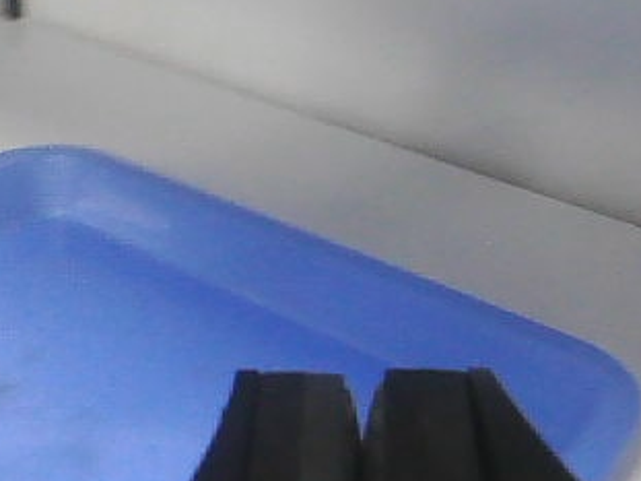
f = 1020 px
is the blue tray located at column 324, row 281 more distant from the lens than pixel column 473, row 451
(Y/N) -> Y
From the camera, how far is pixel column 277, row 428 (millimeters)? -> 103 mm
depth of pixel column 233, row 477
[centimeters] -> 9.3 cm
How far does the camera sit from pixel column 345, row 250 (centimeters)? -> 43.8 cm
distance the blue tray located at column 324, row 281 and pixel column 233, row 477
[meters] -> 0.338 m
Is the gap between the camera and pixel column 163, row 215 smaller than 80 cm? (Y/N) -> Y
